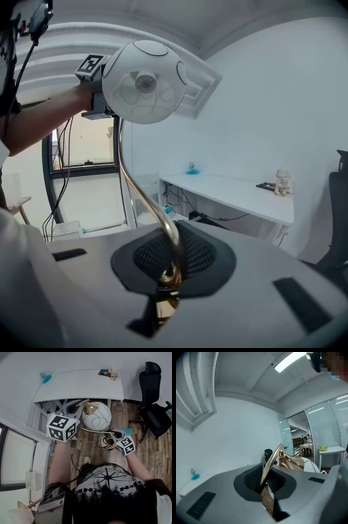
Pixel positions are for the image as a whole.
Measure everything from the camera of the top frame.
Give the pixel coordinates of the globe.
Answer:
(145, 82)

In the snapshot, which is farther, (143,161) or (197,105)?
(197,105)

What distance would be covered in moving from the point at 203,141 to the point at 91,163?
1.56m

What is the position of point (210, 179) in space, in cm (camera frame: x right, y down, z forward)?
(37.0, 5.9, 100.9)

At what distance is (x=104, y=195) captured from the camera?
1.18m

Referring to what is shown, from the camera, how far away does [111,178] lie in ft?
3.96

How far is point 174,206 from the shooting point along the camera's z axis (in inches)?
49.44

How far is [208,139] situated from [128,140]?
3.101ft

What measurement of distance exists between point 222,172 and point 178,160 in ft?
1.85

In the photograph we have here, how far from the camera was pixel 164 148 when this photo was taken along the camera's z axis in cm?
118.9

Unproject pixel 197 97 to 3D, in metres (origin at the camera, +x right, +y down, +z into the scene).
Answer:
(0.339, -1.114, 1.268)

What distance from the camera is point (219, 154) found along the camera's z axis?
1.14 meters

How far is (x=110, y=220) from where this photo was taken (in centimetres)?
123.9

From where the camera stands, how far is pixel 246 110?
2.605 feet

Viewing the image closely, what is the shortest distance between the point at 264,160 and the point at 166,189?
41.76 inches

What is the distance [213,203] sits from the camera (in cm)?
109.9

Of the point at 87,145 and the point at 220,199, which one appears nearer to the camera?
the point at 220,199

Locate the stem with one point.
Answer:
(134, 184)

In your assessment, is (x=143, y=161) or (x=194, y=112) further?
(x=194, y=112)
